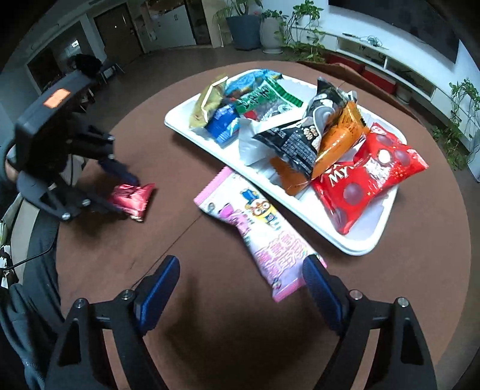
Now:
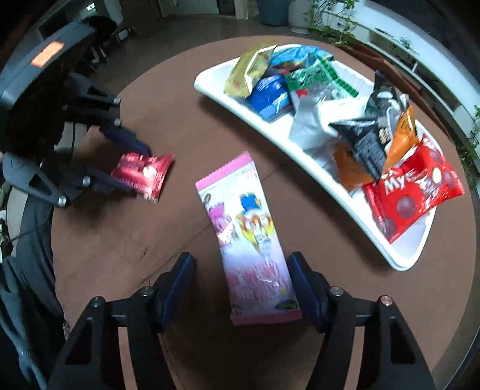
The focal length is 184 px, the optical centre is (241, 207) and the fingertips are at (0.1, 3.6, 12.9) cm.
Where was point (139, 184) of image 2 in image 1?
[128, 208]
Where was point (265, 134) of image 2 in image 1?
[220, 157]
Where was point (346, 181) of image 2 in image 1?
[291, 183]
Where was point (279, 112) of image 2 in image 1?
[233, 135]
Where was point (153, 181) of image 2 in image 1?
[138, 205]
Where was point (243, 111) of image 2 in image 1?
[202, 140]
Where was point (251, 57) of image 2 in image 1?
[207, 91]
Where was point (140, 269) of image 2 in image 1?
[129, 276]
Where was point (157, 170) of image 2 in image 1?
[142, 196]
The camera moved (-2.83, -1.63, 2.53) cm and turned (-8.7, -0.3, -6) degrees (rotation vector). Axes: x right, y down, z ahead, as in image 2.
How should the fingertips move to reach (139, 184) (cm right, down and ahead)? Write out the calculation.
In image 1: (128, 208)
Lens distortion: significant, but it mostly cancels in the depth
With the camera's turn undone = (128, 208) rotated by (8.7, 0.3, 6) degrees = (130, 168)
Shift in y = 168 - 184 = -16 px
Pixels from centre = 168 - 207 = -39 px
Depth = (focal length * move down - pixels from centre * move ahead) / shift = (184 * (-1.63) - (-39) * 2.53) / (-16) = (-299.92 - (-98.67)) / (-16) = -201.25 / (-16) = 12.6 cm
Right of the camera ≈ -7.9 cm
Down from the camera ≈ -1.8 cm
Offset = (right, down, depth) - fingertips = (-7.9, -1.8, 12.6) - (0.1, 3.6, 12.9) = (-8.0, -5.4, -0.3) cm
Would closing now pinch that exact spot? no
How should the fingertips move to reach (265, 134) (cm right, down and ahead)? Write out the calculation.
In image 1: (220, 157)
Lens distortion: small
With the camera's turn undone = (220, 157) rotated by (8.7, 0.3, 6) degrees = (227, 124)
Shift in x = 227 - 265 = -38 px
Pixels from centre = 227 - 241 = -14 px
Depth = (focal length * move right - pixels from centre * move ahead) / shift = (184 * (-2.83) - (-14) * 2.53) / (-38) = (-520.72 - (-35.42)) / (-38) = -485.3 / (-38) = 12.8 cm
Right of the camera ≈ 1.8 cm
Down from the camera ≈ -5.5 cm
Offset = (right, down, depth) - fingertips = (1.8, -5.5, 12.8) - (0.1, 3.6, 12.9) = (1.7, -9.1, -0.1) cm
Would closing now pinch that exact spot? no
